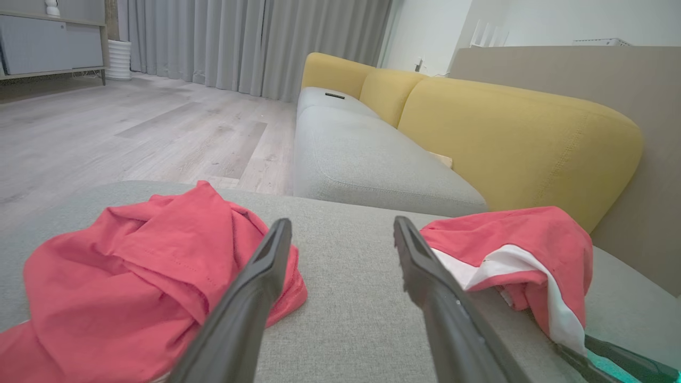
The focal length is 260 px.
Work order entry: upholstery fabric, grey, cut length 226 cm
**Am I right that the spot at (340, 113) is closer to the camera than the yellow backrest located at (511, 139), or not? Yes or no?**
No

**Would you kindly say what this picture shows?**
A gripper's two dark fingers reach over a grey upholstered surface with red fabric lying on either side, in a room with a yellow and grey sofa.

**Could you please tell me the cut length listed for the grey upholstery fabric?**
226 cm

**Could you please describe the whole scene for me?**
In the foreground, two dark gripper fingers extend over a grey upholstered surface, with a crumpled red cloth on the left and a red and white cloth on the right. Behind them is a sofa with grey seating and a yellow backrest. Further back are a pale wood-look floor, grey curtains and part of a grey cabinet.

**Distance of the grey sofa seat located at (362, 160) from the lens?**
Approximately 763 millimeters

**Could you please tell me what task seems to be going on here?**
Handling or tidying cloth items

